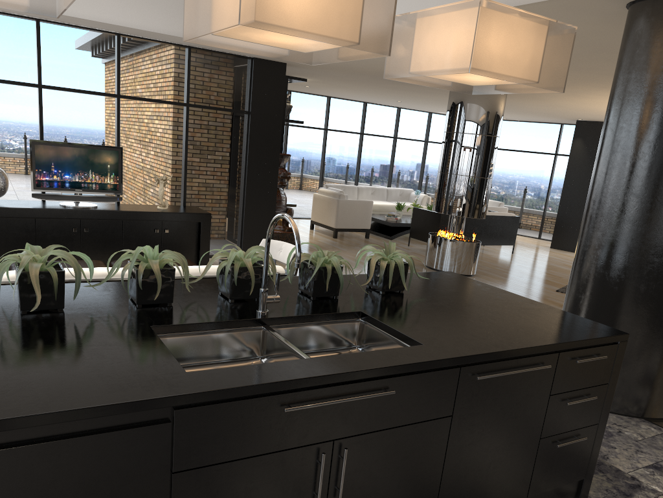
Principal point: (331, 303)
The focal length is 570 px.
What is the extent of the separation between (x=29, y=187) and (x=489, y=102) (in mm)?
6134

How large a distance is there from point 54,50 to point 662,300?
668cm

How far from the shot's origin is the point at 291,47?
2.14 m

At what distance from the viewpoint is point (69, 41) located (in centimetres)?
660

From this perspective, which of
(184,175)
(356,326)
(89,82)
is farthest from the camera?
(184,175)

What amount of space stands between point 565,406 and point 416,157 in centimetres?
1276

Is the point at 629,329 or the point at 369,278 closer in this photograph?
the point at 369,278

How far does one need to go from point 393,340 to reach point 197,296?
0.85 metres

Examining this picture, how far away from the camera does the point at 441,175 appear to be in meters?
8.68

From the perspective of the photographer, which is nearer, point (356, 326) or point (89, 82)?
point (356, 326)

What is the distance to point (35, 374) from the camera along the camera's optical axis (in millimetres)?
1535

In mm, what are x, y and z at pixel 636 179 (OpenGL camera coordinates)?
(1851, 754, -3465)

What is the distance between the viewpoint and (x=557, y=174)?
13.6 meters

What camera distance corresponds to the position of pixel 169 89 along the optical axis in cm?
730

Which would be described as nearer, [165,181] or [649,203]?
[649,203]

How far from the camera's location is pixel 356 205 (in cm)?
1100

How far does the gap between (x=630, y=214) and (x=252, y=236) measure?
570cm

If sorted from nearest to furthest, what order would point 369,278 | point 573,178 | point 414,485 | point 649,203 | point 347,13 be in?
1. point 347,13
2. point 414,485
3. point 369,278
4. point 649,203
5. point 573,178

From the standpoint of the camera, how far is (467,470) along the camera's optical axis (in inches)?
87.5

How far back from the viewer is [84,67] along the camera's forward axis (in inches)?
266

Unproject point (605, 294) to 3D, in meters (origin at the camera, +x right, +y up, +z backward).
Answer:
(1.76, 0.06, -3.67)

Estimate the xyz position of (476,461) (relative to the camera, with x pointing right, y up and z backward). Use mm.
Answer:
(569, -616, -2239)

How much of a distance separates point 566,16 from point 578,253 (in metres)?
1.63
